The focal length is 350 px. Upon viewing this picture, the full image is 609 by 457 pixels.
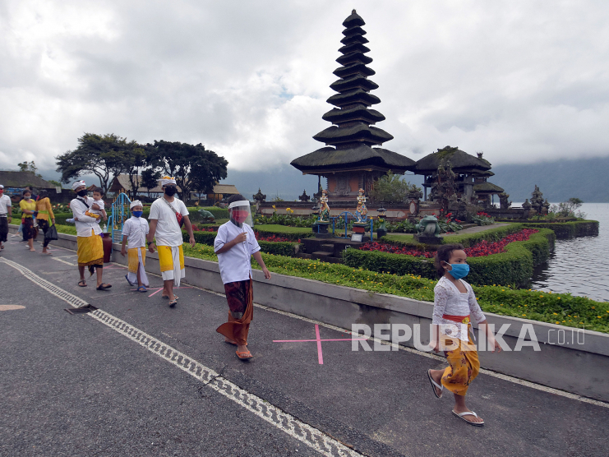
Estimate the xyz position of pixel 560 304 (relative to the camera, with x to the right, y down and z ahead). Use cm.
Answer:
(340, 101, 469)

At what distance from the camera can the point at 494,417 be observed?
329 cm

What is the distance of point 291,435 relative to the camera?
2960mm

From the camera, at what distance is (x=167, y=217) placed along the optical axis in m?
6.40

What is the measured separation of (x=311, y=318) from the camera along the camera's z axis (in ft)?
19.3

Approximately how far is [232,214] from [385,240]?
753cm

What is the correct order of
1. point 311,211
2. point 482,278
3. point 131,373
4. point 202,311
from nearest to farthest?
point 131,373 < point 202,311 < point 482,278 < point 311,211

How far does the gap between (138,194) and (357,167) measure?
2071 inches

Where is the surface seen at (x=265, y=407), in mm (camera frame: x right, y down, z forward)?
(-370, 1687, 3345)

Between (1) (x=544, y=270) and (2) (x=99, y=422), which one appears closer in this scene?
(2) (x=99, y=422)

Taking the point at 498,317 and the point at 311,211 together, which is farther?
the point at 311,211

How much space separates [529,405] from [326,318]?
2.91 metres

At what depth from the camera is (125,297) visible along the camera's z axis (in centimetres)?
702

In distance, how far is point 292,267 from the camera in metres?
7.51

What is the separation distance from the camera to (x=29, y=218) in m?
13.3

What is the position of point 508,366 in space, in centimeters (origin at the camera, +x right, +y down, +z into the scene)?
(235, 160, 407)

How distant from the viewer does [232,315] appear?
441 cm

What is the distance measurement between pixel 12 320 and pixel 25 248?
10.2 metres

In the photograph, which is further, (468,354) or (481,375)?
(481,375)

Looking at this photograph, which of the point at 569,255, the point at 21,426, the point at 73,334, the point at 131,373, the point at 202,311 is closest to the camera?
the point at 21,426

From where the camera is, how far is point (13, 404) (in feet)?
10.6

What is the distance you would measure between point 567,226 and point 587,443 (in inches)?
1214

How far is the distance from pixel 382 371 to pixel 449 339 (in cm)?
112
